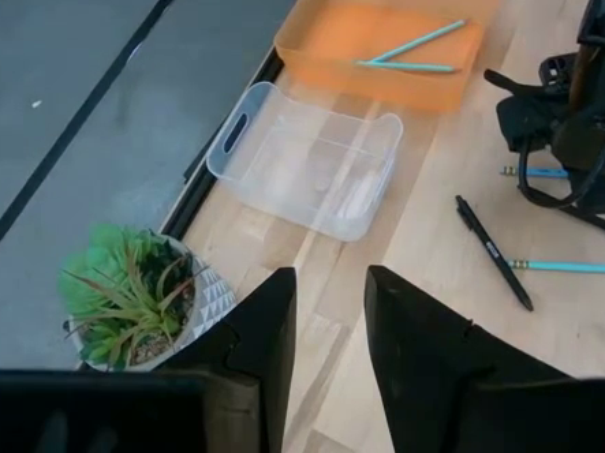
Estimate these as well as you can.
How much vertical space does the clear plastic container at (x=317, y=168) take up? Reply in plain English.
I'd say 6.5 centimetres.
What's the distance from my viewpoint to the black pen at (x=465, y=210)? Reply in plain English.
It's roughly 49.8 centimetres from the lens.
